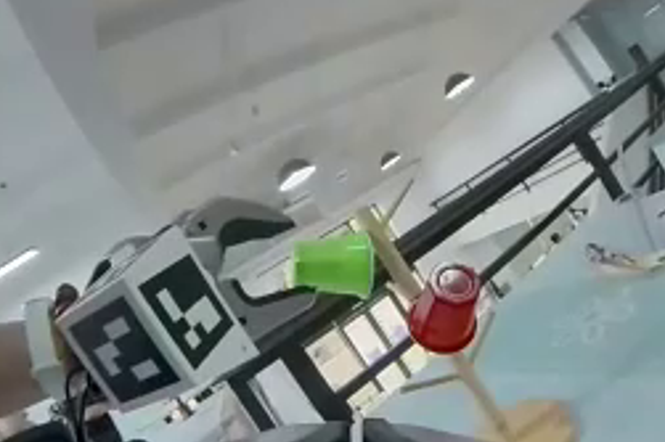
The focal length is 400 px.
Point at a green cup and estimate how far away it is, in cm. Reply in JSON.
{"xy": [327, 263], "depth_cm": 39.9}
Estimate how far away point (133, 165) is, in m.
2.217
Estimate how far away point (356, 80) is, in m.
6.532
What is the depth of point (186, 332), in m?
0.199
